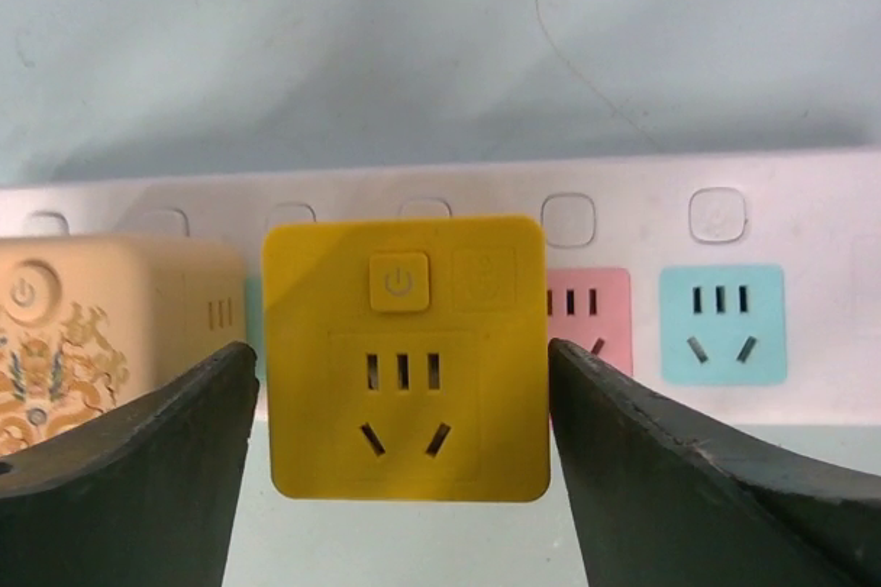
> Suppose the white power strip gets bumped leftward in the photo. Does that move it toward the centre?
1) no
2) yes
2
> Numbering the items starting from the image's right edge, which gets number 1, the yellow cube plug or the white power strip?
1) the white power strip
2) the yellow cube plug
1
